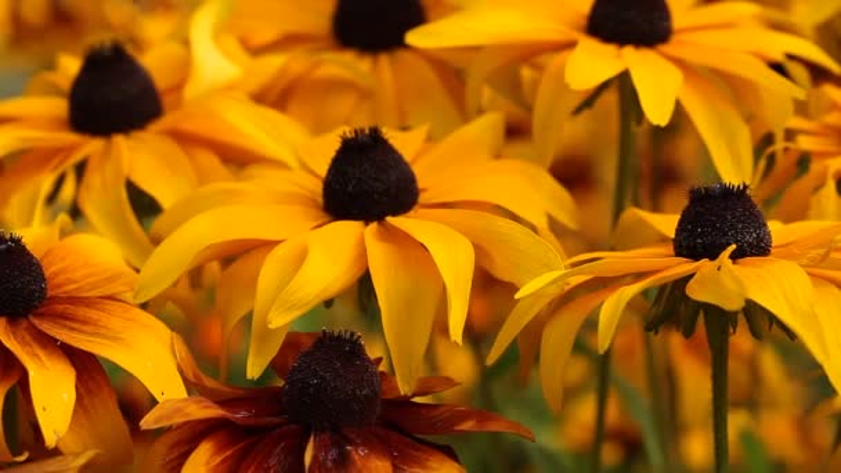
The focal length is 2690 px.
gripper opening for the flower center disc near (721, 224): 0.7 inches
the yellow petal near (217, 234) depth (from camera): 21.3 inches
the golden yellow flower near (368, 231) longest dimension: 3.5 inches
